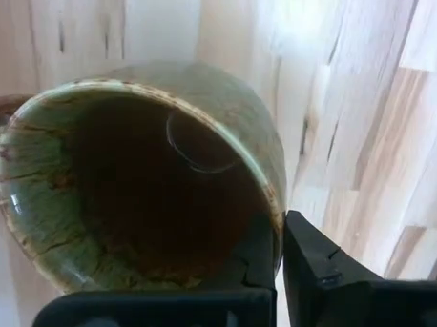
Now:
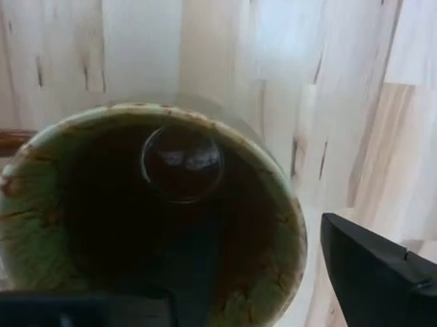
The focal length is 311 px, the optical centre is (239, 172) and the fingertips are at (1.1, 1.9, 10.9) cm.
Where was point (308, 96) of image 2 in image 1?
[322, 76]
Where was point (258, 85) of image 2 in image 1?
[273, 62]
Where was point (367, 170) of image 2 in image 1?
[375, 154]
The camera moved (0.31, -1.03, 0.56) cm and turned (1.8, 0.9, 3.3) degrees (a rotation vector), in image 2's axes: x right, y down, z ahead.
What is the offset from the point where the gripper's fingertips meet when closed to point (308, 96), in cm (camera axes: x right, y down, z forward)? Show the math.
Match in image 1: (322, 76)
Lens distortion: small, but the shift is too small to rely on once the turn is undone
Depth by eye ≈ 20.2 cm
Right of the camera = (x - centre x) * depth / focal length = (308 - 239) * 20.2 / 311 = 4.5 cm
Down from the camera = (y - centre y) * depth / focal length = (96 - 172) * 20.2 / 311 = -4.9 cm
Offset = (right, down, depth) - fingertips = (4.5, -4.9, 20.2) - (1.1, 1.9, 10.9) = (3.4, -6.8, 9.3) cm
Is that point where the fingertips would close? no
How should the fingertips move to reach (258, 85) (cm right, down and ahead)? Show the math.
Match in image 1: (273, 62)
Lens distortion: small
Without the rotation = (273, 62) rotated by (-1.8, -0.9, -3.3) degrees = (262, 71)
Shift in y = 71 - 85 = -14 px
Pixels from centre = 71 - 172 = -101 px
Depth = (focal length * move down - pixels from centre * move ahead) / shift = (311 * (-1.03) - (-101) * 0.56) / (-14) = (-320.33 - (-56.56)) / (-14) = -263.77 / (-14) = 18.8 cm
Right of the camera = (x - centre x) * depth / focal length = (258 - 239) * 18.8 / 311 = 1.1 cm
Down from the camera = (y - centre y) * depth / focal length = (85 - 172) * 18.8 / 311 = -5.3 cm
Offset = (right, down, depth) - fingertips = (1.1, -5.3, 18.8) - (1.1, 1.9, 10.9) = (0.0, -7.2, 7.9) cm
Is that point where the fingertips would close? no
